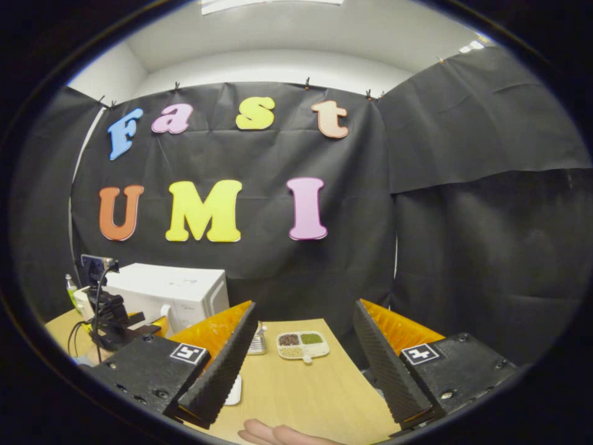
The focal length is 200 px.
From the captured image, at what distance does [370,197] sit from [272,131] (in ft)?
1.931

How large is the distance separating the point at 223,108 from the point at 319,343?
121.2 cm

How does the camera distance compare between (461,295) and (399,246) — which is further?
(399,246)

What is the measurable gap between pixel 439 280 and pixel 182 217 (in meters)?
1.099

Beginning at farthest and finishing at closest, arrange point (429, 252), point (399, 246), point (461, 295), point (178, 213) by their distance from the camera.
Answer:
point (399, 246)
point (178, 213)
point (429, 252)
point (461, 295)

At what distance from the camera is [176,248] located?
740 mm

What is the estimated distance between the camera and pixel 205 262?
0.757m

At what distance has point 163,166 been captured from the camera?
0.746m

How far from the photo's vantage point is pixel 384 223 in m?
0.886

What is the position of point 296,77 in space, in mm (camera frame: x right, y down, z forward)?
(-3, -1010, 908)

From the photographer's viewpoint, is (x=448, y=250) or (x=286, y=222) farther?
(x=286, y=222)

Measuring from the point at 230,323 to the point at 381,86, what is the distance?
165.7 cm

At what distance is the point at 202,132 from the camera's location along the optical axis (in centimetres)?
79.3

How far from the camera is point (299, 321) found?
687mm

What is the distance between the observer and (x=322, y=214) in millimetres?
840

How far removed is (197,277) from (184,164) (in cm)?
57.6

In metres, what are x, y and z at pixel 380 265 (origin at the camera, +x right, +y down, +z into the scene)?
(0.405, 0.235, 0.881)

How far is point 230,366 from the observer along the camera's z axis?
7.4cm

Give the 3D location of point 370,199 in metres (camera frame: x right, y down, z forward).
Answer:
(0.349, -0.122, 0.890)

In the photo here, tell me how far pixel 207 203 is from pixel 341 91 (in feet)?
3.448

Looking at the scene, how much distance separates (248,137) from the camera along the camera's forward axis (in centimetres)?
83.3

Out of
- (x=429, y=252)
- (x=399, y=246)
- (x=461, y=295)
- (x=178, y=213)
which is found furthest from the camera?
(x=399, y=246)
